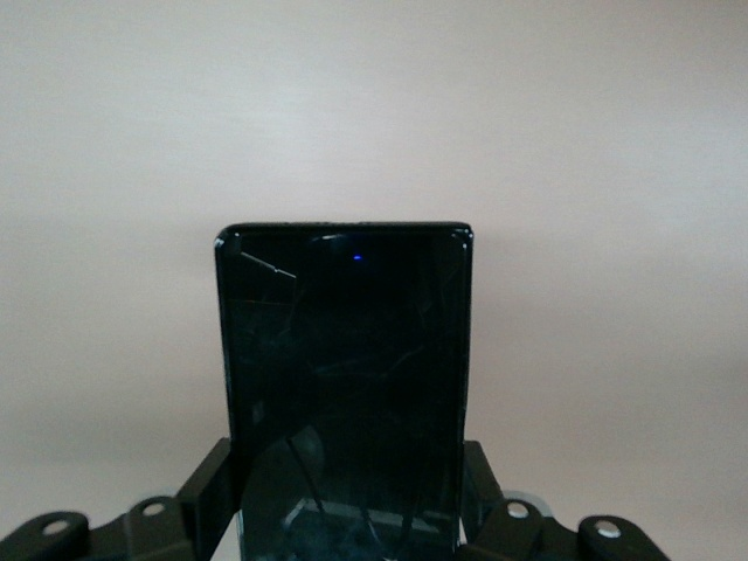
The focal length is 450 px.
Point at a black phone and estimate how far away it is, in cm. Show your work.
Pixel: (346, 316)
Edge pixels: (227, 391), (466, 391)
Apparent size = 466 - 227 = 239 px
Physical size ≈ 7.0 cm
Depth = focal length * physical size / apparent size = 450 * 7.0 / 239 = 13.2 cm
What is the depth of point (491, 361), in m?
0.331
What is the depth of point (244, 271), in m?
0.123
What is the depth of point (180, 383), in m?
0.308
